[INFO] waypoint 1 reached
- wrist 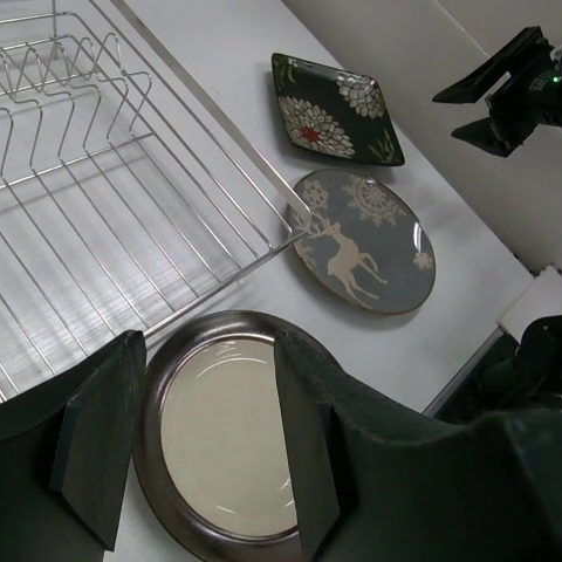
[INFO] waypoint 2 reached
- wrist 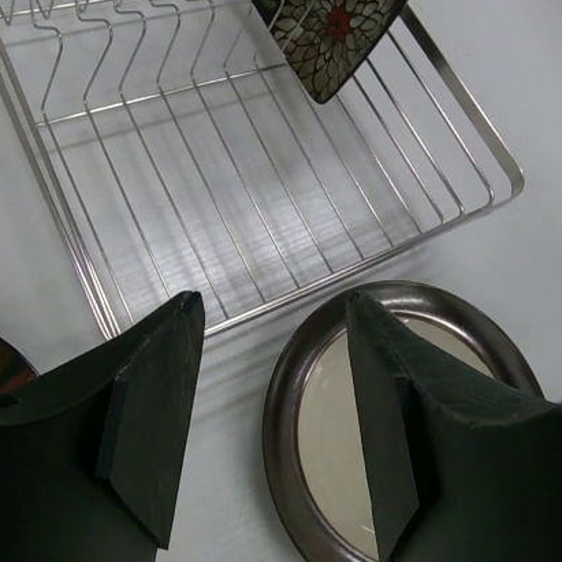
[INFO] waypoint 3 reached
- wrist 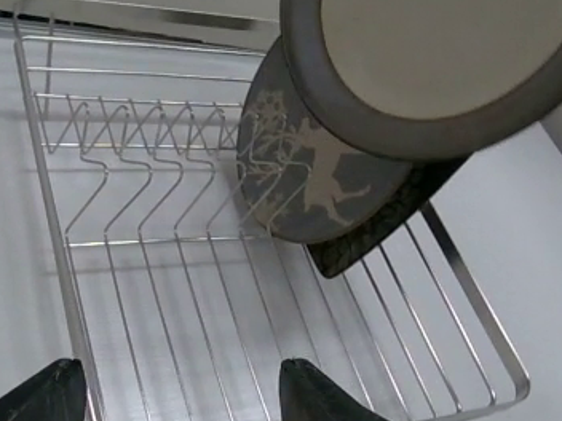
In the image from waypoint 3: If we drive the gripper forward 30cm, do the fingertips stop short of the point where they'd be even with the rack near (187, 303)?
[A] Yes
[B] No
B
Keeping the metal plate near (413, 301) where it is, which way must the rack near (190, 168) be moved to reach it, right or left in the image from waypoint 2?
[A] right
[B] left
A
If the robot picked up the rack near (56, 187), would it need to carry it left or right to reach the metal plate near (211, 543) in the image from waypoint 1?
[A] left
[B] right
B
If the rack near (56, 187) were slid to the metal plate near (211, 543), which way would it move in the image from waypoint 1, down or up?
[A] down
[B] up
A
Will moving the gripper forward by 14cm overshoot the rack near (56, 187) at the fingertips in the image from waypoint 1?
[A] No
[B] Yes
A
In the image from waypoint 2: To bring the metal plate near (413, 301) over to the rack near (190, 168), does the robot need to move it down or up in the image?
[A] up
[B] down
A
